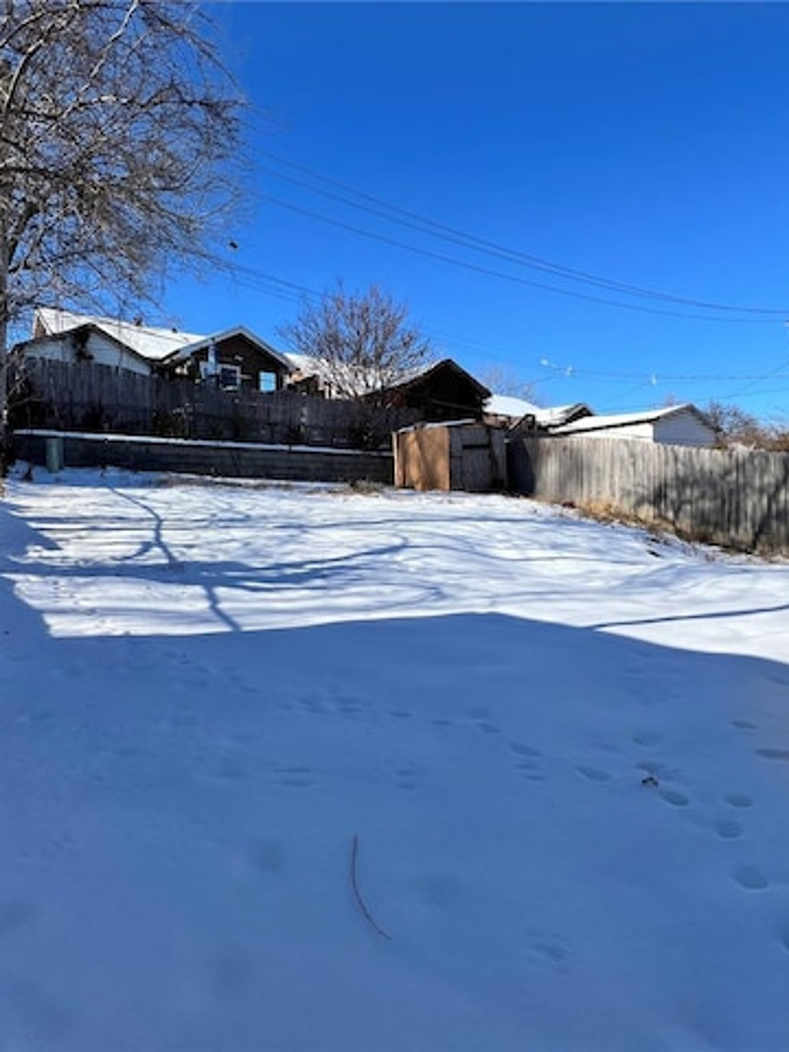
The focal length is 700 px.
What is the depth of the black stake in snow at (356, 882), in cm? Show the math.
Endpoints: (351, 835), (382, 938)
Actual span ≈ 29.2 cm
Apparent span = sqrt((382 - 351)^2 + (938 - 835)^2) = 108 px
Distance from the camera = focal length * actual span / apparent span = 700 * 29.2 / 108 = 189.3 cm
